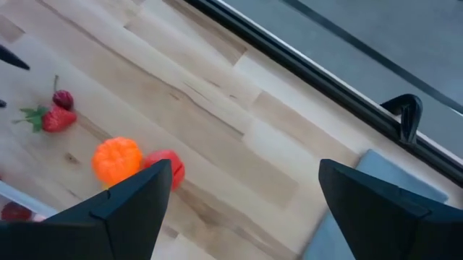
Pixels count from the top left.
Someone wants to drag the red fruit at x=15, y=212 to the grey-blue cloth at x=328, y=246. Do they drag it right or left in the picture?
Right
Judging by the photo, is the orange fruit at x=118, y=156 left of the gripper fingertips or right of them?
Left
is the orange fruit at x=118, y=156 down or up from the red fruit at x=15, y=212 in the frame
Up
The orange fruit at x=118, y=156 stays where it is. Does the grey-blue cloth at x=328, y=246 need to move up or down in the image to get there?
Up
